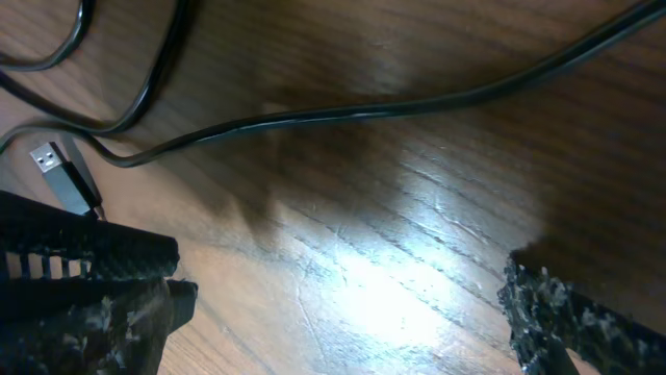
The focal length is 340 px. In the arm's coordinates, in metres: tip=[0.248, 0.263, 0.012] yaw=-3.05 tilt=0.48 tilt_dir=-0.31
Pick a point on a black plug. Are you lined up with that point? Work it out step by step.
Black plug: at (68, 185)
Spot straight below the gripper: (360, 271)
Gap right in the image ≈ -0.157 m
Gap up in the image ≈ 0.014 m
Image right, in the arm's axes = (cos(yaw), sin(yaw)) = (cos(-3.05), sin(-3.05)) = (-0.996, -0.091)
Image up, in the arm's axes = (-sin(yaw), cos(yaw)) = (0.091, -0.996)
Move = gap right · image right + gap up · image up = -0.157 · (-0.996, -0.091) + 0.014 · (0.091, -0.996) = (0.158, 0.000) m
Target = tip + move = (0.248, 0.263) + (0.158, 0.000) = (0.406, 0.263) m
Distance to move = √(0.158² + 0.000²) = 0.158 m
Lined up (within 0.02 m)? 0.158 ≥ 0.02, so no
